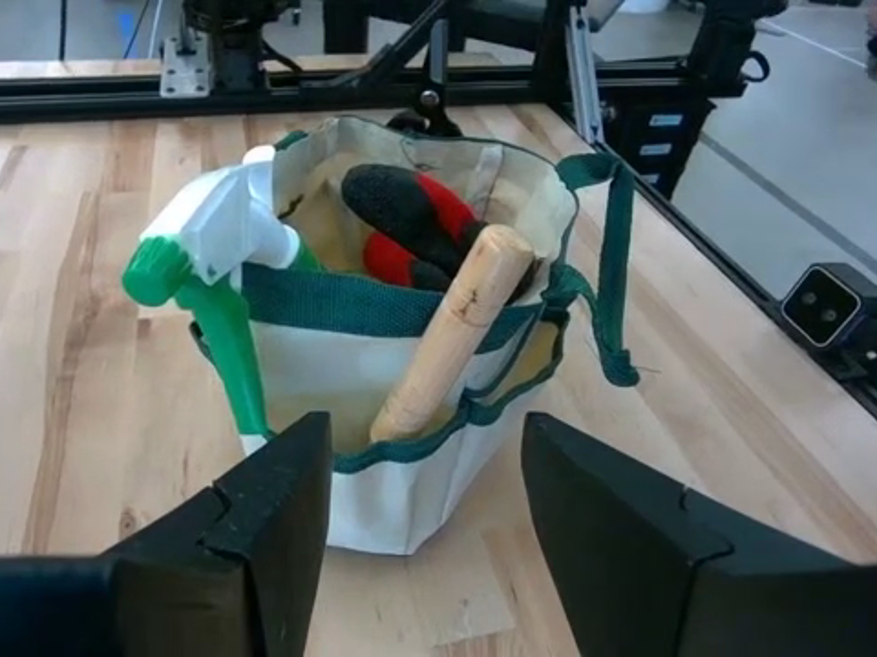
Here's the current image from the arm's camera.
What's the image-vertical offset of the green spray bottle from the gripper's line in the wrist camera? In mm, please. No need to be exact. 19 mm up
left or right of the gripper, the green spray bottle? Left
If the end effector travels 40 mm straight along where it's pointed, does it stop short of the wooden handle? Yes
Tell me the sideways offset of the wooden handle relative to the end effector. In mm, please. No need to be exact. 14 mm to the right
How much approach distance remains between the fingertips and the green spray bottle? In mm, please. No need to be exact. 69 mm
